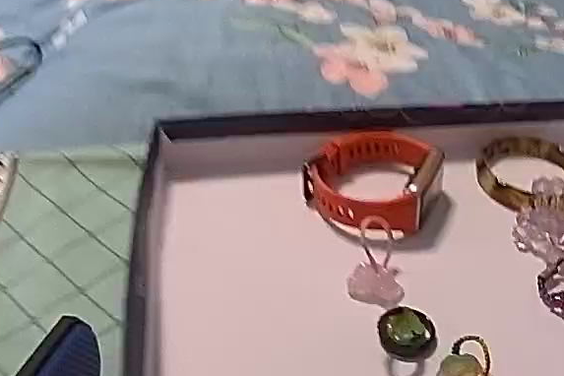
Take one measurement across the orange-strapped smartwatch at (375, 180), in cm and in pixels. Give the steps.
True size ≈ 6.6 cm
Opposite edges: (302, 171), (439, 188)
Size in the image = √((439 - 302)² + (188 - 171)²) = 138 px
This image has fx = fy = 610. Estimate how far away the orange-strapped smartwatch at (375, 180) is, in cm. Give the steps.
Distance = focal length · true size / size in the image = 610 · 6.6 / 138 = 29.2 cm
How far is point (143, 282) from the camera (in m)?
0.22
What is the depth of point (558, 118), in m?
0.35
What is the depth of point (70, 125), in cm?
45.9
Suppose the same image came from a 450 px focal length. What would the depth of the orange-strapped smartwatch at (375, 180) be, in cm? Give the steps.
Distance = focal length · true size / size in the image = 450 · 6.6 / 138 = 21.5 cm
